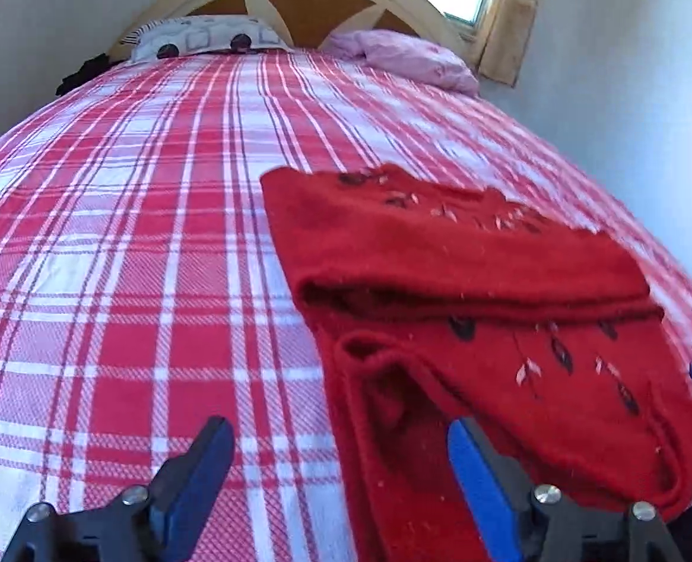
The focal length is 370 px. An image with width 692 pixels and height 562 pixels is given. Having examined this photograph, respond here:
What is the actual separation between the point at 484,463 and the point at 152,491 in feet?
0.272

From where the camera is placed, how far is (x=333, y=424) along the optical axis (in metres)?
0.153

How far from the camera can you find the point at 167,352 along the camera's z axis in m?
0.166

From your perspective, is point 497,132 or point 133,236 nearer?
point 133,236

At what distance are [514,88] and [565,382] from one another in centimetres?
213.6

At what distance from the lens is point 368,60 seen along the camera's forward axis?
1.171 meters

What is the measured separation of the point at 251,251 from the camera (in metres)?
0.245

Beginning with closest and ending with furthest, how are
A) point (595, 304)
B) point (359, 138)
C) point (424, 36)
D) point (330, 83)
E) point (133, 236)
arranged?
point (133, 236) → point (595, 304) → point (359, 138) → point (330, 83) → point (424, 36)

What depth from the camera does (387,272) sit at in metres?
0.210

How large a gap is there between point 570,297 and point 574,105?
218.9cm

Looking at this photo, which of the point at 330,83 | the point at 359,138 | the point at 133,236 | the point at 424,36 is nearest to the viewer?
the point at 133,236

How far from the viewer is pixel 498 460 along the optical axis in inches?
3.17

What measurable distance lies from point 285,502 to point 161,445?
0.059 metres

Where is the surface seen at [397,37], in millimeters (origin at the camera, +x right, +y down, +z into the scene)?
(216, -1026, 1255)

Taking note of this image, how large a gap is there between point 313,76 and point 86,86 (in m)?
0.590

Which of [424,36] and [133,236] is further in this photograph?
[424,36]

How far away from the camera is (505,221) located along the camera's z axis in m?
0.365

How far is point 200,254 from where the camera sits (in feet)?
0.760

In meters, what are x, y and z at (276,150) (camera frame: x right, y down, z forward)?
(-0.077, -0.149, 0.388)

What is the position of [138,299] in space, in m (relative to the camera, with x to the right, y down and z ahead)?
(-0.121, 0.008, 0.188)

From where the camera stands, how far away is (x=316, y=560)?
0.108m

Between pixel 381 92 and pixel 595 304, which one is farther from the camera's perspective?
pixel 381 92

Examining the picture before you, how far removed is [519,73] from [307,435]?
2179 mm
